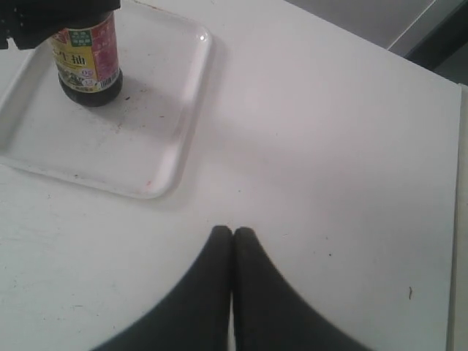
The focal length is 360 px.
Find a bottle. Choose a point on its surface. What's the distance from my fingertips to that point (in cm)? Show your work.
Where the fingertips would meet: at (231, 255), depth ≈ 12.0 cm
Bottle: at (85, 47), depth ≈ 32.5 cm
Ahead = object depth − fingertip depth = 32.5 − 12.0 = 20.5 cm
Right of the fingertips ≈ -13.1 cm
Down from the fingertips ≈ -13.3 cm
Total distance = √(ahead² + right² + down²) = √(20.5² + (-13.1)² + (-13.3)²) = 27.7 cm
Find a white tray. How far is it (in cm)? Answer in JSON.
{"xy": [121, 148], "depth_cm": 41.5}
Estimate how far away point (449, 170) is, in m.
0.522
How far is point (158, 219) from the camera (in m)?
0.395
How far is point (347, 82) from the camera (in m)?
0.542
